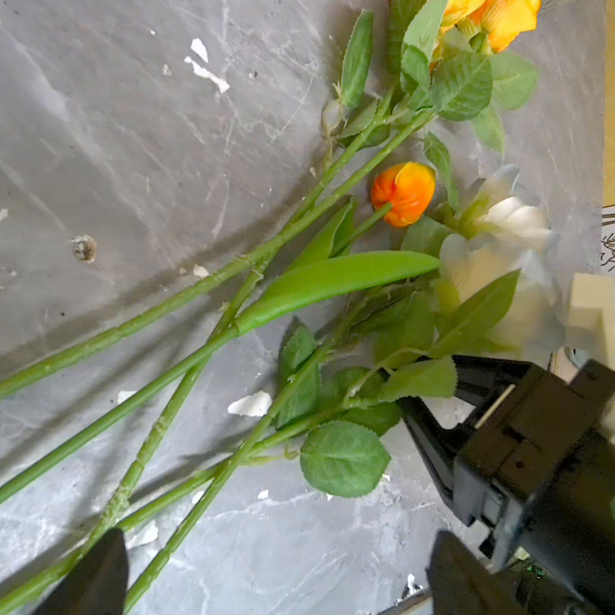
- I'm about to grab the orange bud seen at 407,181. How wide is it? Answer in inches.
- I'd say 1.4 inches.
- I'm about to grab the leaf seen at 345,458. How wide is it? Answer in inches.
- I'd say 1.5 inches.
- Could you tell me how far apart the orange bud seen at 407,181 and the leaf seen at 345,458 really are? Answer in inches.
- roughly 5.9 inches
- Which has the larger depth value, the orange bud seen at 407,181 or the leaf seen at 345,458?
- The orange bud, I'd say.
